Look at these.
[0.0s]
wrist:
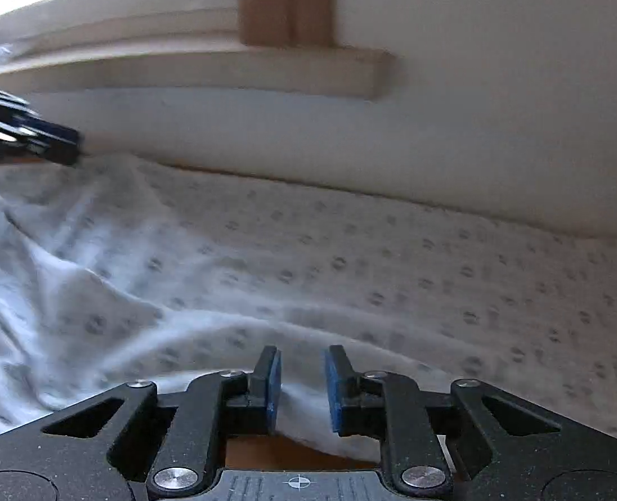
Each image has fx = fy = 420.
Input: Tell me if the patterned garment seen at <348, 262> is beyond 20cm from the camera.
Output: yes
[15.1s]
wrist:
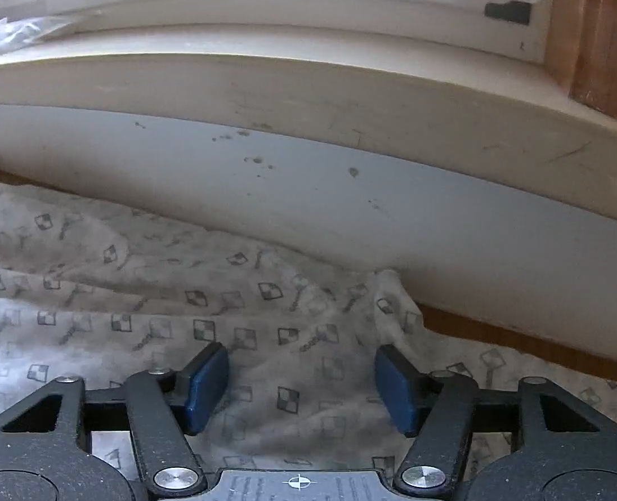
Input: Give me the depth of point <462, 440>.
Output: 6.8cm
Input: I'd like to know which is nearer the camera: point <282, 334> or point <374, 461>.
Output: point <374, 461>
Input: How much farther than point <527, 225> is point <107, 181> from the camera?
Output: 8.4cm
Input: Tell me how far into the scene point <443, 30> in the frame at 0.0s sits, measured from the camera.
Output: 27.2cm
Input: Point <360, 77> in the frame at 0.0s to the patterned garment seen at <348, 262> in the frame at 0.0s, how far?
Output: 12.7cm
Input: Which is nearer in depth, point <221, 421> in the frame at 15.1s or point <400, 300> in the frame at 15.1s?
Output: point <221, 421> in the frame at 15.1s
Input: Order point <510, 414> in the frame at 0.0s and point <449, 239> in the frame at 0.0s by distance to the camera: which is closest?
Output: point <510, 414> in the frame at 0.0s
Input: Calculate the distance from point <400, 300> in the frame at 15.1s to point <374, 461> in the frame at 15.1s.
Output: 6.4cm
